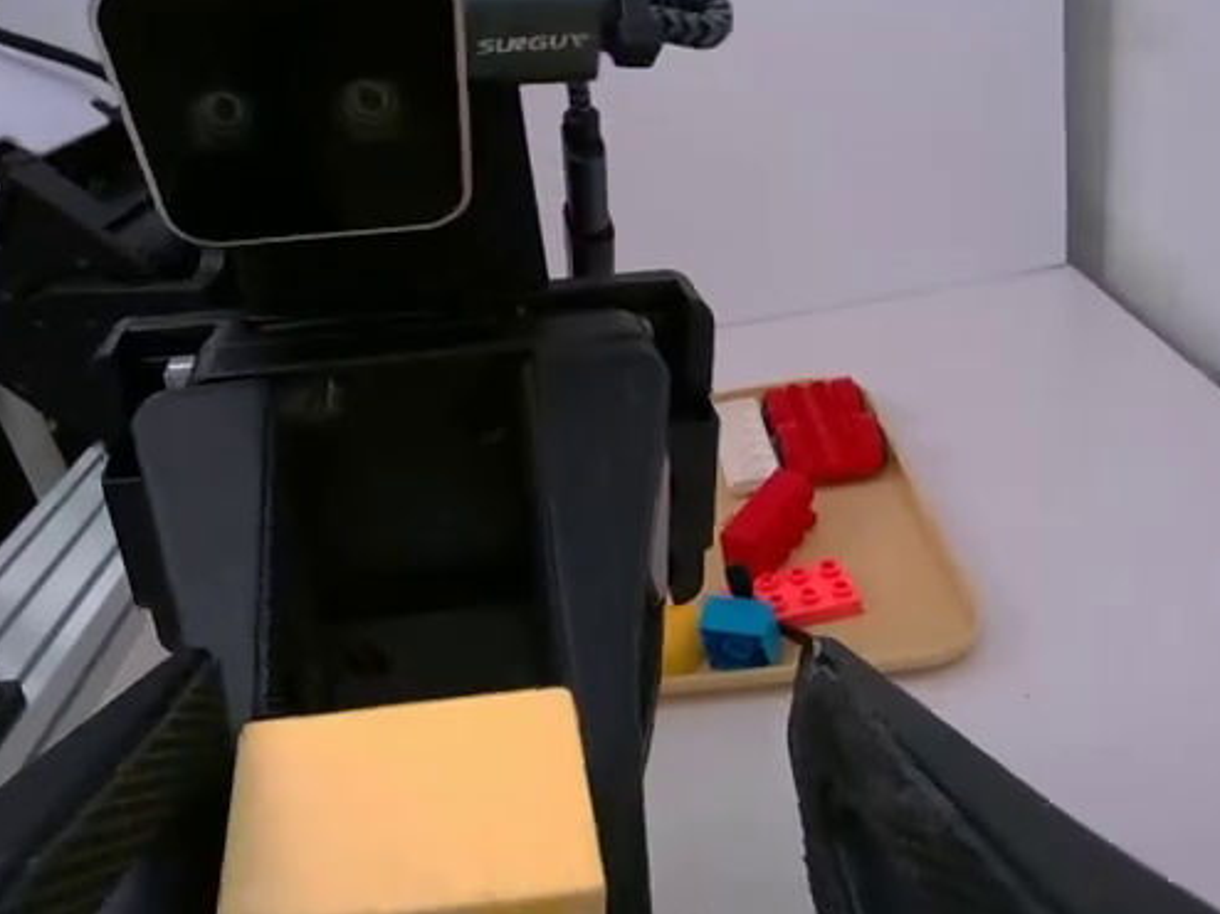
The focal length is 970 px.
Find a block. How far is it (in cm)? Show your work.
Position in the image: (416, 811)
Opposite edges: (233, 804), (591, 804)
Size in pixels = 591 - 233 = 358 px
True size ≈ 3.2 cm
Distance = focal length × true size / size in pixels = 970 × 3.2 / 358 = 8.7 cm
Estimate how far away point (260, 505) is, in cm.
12.4
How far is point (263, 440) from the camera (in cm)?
13.1
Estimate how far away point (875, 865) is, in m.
0.077
